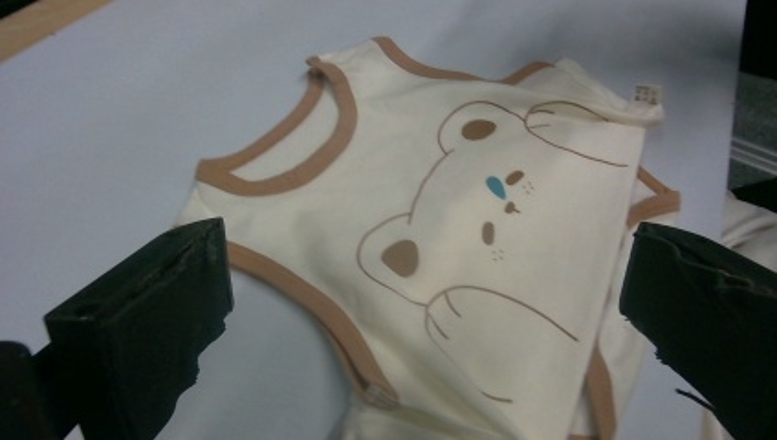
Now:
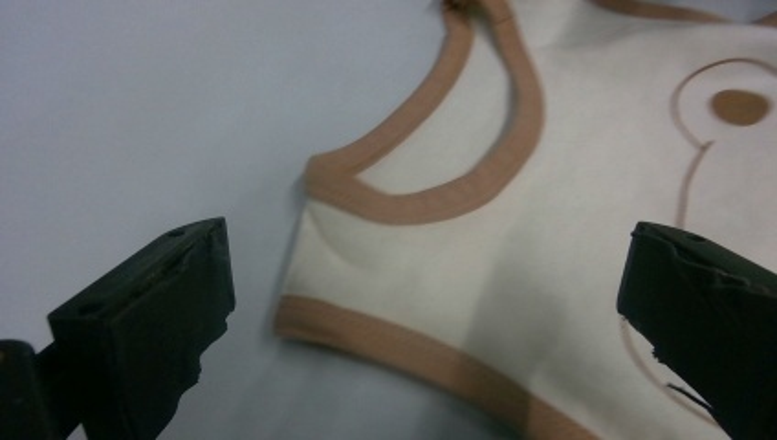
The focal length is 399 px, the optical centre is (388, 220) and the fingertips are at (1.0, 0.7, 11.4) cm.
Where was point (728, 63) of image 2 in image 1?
[476, 103]
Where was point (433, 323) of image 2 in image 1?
[256, 244]
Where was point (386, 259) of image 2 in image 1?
[236, 212]
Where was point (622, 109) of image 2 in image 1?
[404, 132]
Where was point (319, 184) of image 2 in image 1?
[205, 174]
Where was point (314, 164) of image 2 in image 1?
[203, 163]
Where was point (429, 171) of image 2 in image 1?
[273, 168]
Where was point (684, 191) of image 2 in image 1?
[427, 177]
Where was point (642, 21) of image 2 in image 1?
[430, 80]
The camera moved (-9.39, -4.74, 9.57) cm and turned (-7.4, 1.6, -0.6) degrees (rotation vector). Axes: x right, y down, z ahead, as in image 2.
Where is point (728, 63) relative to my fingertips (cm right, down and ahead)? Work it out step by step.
In image 1: (476, 103)
Lens distortion: small
Without the rotation = (476, 103) rotated by (7.4, -1.6, 0.6) degrees = (470, 46)
Shift in x = 470 - 728 = -258 px
Pixels from centre = 470 - 388 = 82 px
Depth = (focal length * move right - pixels from centre * move ahead) / shift = (399 * (-9.39) - 82 * 9.57) / (-258) = (-3746.61 - 784.74) / (-258) = -4531.35 / (-258) = 17.6 cm
Right of the camera = (x - centre x) * depth / focal length = (728 - 388) * 17.6 / 399 = 15.0 cm
Down from the camera = (y - centre y) * depth / focal length = (63 - 220) * 17.6 / 399 = -6.9 cm
Offset = (right, down, depth) - fingertips = (15.0, -6.9, 17.6) - (1.0, 0.7, 11.4) = (14.0, -7.6, 6.2) cm
If I closed now, would that point be between the fingertips? no
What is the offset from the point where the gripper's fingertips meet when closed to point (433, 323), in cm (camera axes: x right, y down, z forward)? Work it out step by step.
In image 1: (256, 244)
Lens distortion: small
Without the rotation = (256, 244) rotated by (7.4, -1.6, 0.6) degrees = (243, 191)
Shift in x = 243 - 433 = -190 px
Pixels from centre = 243 - 388 = -145 px
Depth = (focal length * move right - pixels from centre * move ahead) / shift = (399 * (-9.39) - (-145) * 9.57) / (-190) = (-3746.61 - (-1387.65)) / (-190) = -2358.96 / (-190) = 12.4 cm
Right of the camera = (x - centre x) * depth / focal length = (433 - 388) * 12.4 / 399 = 1.4 cm
Down from the camera = (y - centre y) * depth / focal length = (323 - 220) * 12.4 / 399 = 3.2 cm
Offset = (right, down, depth) - fingertips = (1.4, 3.2, 12.4) - (1.0, 0.7, 11.4) = (0.4, 2.5, 1.0) cm
If I closed now, would that point be between the fingertips? no
